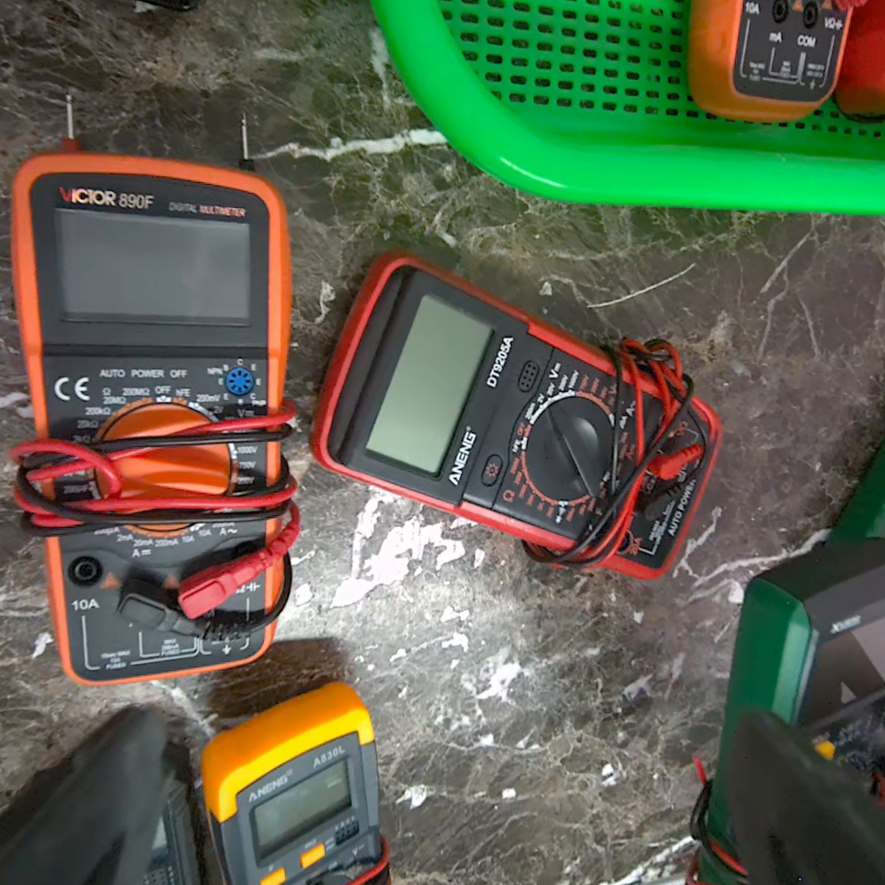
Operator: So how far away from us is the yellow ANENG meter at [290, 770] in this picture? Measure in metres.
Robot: 0.238
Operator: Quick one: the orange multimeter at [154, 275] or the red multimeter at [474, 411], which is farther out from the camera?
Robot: red multimeter
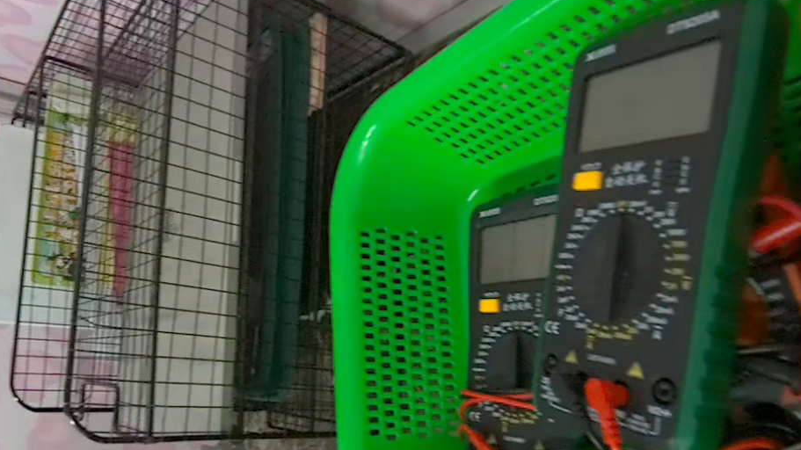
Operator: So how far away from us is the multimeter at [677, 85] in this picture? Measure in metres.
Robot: 0.238
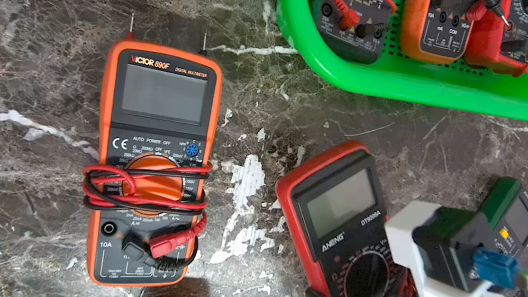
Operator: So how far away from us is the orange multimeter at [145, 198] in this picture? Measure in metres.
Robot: 0.217
